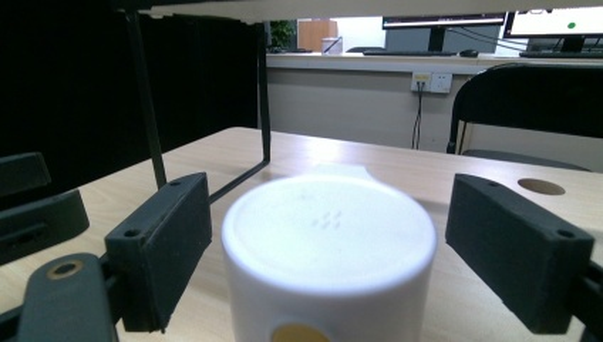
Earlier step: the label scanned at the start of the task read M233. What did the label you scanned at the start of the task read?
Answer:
The label read M233.
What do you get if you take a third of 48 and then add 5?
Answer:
It comes to 21.
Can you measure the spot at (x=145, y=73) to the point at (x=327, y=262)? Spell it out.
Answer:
Ten inches
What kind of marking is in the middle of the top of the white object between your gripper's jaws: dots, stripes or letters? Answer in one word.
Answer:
Dots
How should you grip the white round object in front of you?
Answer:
Close both jaws gently around its sides.
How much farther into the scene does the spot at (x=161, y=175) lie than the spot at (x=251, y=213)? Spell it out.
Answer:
Eight inches
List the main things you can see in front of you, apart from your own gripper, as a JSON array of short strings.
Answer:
["white round container", "wooden table", "black metal frame", "black chair", "monitors", "wall socket", "computer mouse"]
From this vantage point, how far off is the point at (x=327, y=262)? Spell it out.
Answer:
Three inches
